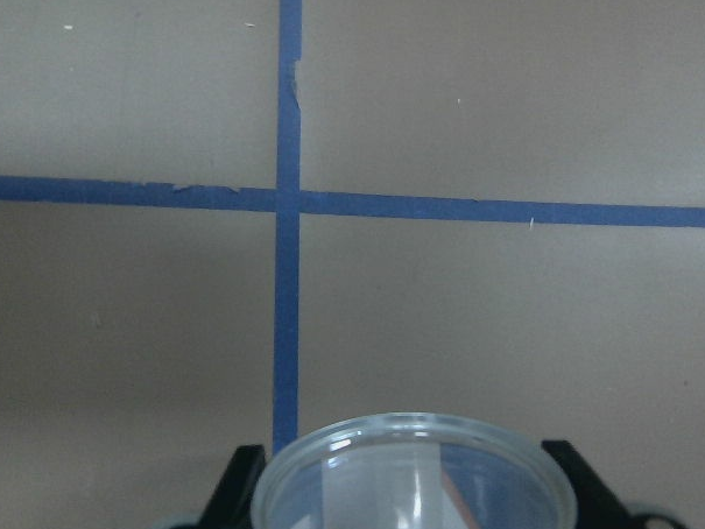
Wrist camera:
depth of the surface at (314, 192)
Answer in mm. 232
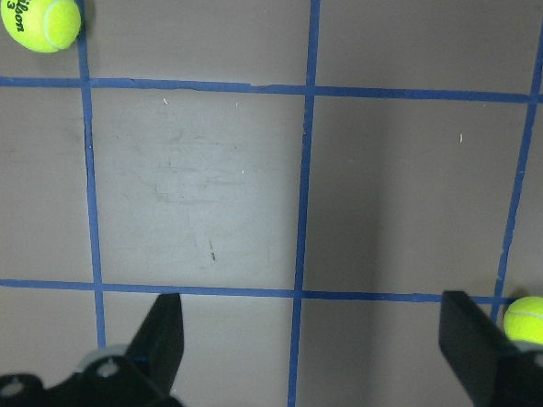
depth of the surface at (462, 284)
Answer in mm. 510
